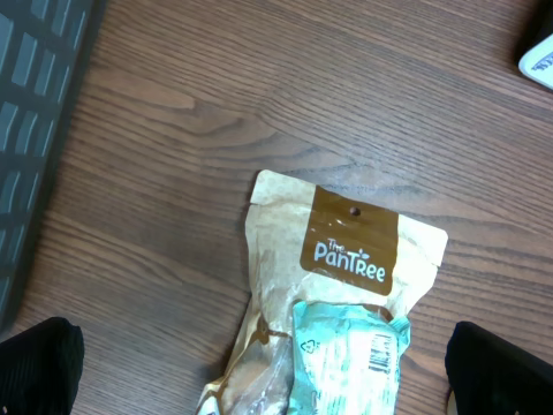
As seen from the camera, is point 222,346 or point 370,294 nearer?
point 370,294

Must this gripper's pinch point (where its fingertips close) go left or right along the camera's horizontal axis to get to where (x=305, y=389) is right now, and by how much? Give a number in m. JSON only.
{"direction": "right", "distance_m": 0.025}

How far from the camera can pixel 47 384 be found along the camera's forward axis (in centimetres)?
8.2

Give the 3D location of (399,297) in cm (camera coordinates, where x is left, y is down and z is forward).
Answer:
(-8.7, 6.5, 27.1)

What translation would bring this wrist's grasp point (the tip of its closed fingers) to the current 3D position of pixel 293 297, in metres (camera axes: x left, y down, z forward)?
(-0.017, 0.026, 0.153)

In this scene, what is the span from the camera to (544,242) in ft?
0.98

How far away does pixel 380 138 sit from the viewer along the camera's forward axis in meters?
0.29

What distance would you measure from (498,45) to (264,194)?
21.3 centimetres

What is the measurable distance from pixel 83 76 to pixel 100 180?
0.08m

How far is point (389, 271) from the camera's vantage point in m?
0.27

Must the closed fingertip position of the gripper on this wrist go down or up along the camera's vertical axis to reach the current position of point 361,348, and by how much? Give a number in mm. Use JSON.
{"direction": "down", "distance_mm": 55}

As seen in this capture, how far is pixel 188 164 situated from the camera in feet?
0.94

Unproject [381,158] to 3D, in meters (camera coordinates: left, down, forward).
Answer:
(-0.081, -0.038, 0.292)

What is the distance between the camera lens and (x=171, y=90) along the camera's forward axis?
28.3 centimetres

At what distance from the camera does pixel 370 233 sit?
0.27 meters

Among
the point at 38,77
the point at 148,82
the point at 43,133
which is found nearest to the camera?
the point at 38,77

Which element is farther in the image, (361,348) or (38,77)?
(361,348)

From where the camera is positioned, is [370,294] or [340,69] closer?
[370,294]

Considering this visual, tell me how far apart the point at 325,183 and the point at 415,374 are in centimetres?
16.6

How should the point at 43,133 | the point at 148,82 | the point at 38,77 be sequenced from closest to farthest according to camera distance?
1. the point at 38,77
2. the point at 43,133
3. the point at 148,82

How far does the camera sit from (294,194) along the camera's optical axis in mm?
273

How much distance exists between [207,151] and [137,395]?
20.1 centimetres

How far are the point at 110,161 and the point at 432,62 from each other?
0.26 metres

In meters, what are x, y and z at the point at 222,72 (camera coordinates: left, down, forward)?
(0.041, -0.104, 0.285)

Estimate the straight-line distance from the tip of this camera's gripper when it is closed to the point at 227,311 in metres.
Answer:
0.20

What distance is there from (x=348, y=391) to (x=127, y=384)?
0.571ft

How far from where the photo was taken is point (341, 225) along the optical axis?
0.27 metres
